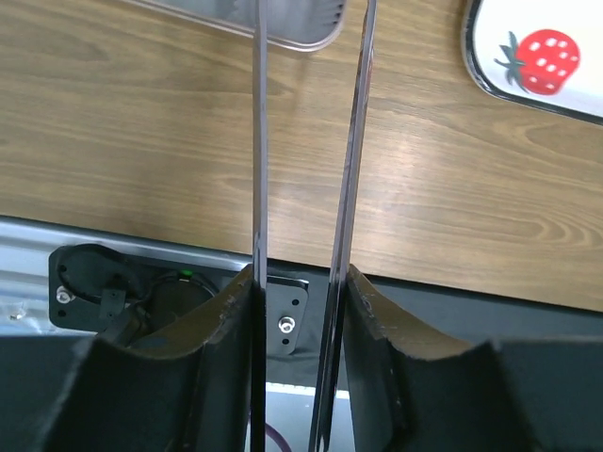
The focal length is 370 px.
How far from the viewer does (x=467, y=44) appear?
0.242 m

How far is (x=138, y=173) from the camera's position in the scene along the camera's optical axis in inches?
10.51

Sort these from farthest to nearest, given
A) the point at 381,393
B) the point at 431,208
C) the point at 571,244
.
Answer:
the point at 571,244 > the point at 431,208 > the point at 381,393

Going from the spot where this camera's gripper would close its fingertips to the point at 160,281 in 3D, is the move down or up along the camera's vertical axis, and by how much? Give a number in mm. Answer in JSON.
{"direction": "down", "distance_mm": 23}

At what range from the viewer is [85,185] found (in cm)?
26.6

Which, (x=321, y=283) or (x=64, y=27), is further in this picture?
(x=321, y=283)

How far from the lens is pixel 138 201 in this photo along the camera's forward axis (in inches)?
10.80

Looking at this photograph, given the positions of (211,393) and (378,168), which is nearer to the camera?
(211,393)

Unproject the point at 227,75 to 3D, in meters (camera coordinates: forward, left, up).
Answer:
(0.250, 0.053, 0.104)

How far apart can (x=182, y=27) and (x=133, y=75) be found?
0.150ft

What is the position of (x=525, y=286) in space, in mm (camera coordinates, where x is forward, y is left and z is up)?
(339, -205, -54)

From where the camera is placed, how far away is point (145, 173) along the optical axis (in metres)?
0.267

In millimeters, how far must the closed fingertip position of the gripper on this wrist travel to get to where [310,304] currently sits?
175

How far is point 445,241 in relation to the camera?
0.313m

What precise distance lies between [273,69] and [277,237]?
0.125 m

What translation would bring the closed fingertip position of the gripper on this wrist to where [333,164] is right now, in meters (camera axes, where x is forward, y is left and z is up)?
(0.130, -0.023, 0.067)

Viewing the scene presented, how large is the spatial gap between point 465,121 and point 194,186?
0.692 ft

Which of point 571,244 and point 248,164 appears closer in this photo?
point 248,164

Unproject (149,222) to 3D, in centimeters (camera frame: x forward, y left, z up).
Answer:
(28.1, 11.9, 0.5)

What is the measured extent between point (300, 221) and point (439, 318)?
0.535 feet

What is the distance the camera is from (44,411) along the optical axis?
0.104 ft

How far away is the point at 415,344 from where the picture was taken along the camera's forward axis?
71 millimetres

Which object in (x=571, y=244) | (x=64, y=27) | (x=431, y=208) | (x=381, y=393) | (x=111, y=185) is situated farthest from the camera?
(x=571, y=244)

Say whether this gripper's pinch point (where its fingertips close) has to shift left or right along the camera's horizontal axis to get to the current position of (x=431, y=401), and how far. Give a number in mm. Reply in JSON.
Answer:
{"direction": "right", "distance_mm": 19}

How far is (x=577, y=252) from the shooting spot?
0.332 metres

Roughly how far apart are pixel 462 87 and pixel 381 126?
6.5 cm
